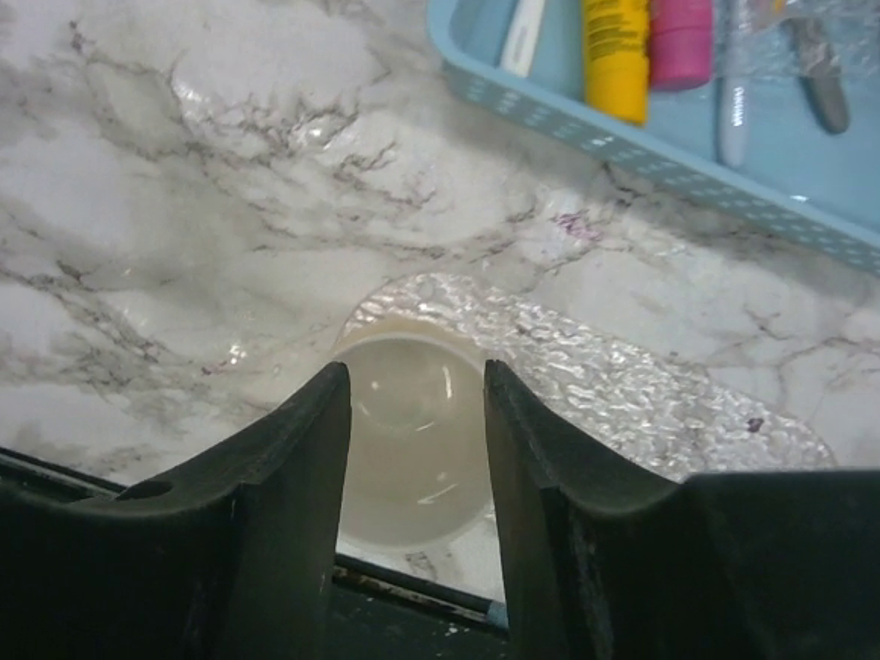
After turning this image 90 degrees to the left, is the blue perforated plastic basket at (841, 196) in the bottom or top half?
top

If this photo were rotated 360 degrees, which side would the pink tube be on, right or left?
right

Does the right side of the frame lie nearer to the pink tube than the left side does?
yes

